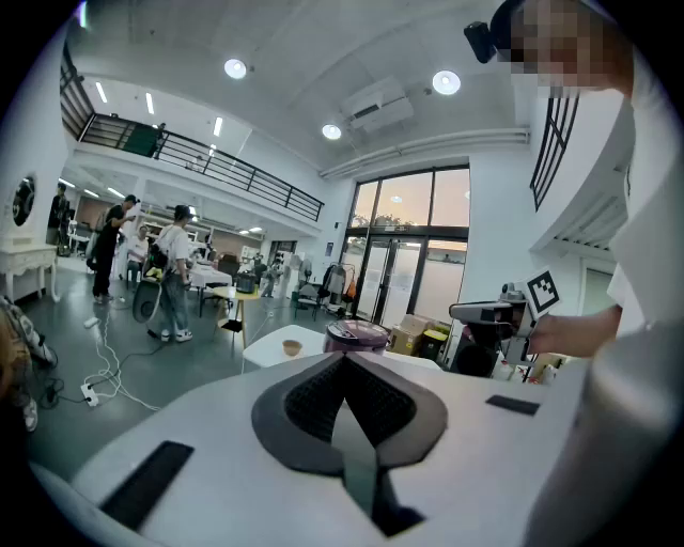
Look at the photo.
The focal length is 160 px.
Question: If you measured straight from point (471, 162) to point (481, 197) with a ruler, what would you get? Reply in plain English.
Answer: It comes to 3.0 ft.

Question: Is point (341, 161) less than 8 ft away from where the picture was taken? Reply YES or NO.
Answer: NO

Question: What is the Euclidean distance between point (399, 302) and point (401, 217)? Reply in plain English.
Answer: Estimated: 7.2 ft.

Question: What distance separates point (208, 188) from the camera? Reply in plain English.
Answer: 9.9 ft.

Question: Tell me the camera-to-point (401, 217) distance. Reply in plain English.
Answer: Depth: 13.0 ft.

